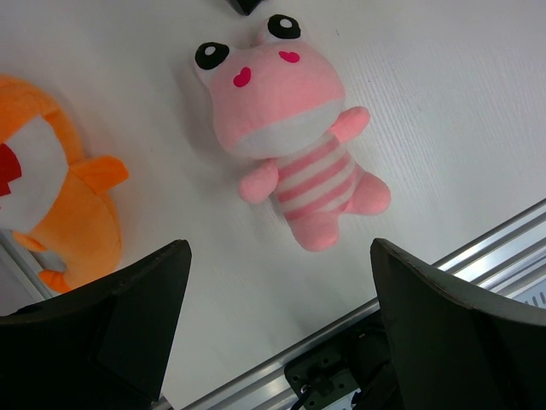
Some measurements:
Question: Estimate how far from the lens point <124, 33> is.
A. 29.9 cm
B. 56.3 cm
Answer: A

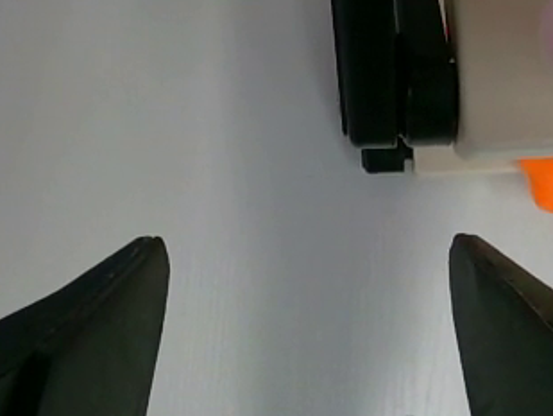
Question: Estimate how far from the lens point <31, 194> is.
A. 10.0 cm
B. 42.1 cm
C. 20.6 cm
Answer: B

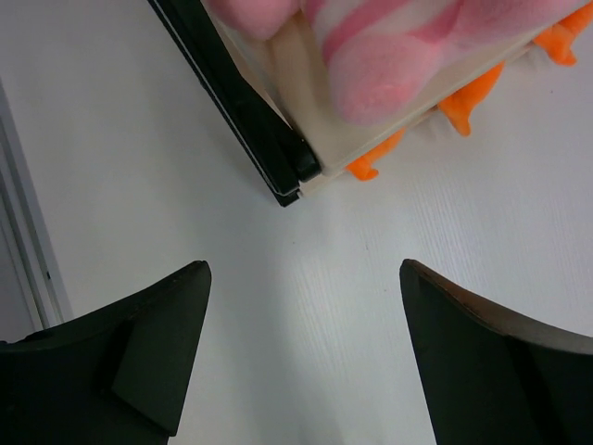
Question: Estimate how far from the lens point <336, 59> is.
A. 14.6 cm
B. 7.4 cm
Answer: A

